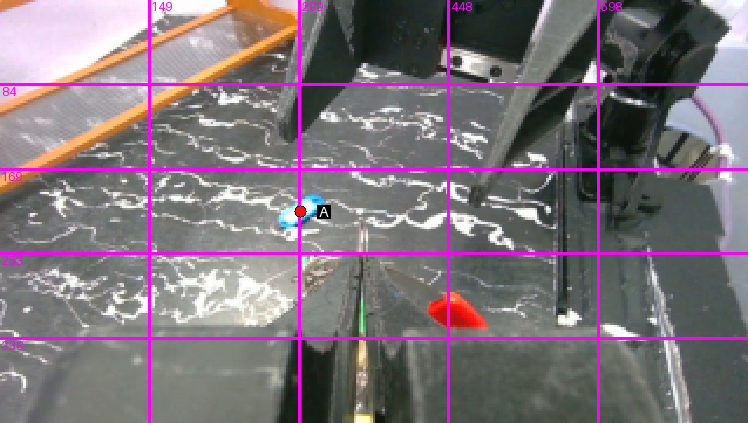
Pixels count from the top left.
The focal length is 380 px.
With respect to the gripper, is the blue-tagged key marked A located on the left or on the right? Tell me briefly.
The blue-tagged key marked A? left.
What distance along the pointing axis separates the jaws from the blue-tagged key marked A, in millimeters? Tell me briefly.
153 millimetres along the approach axis.
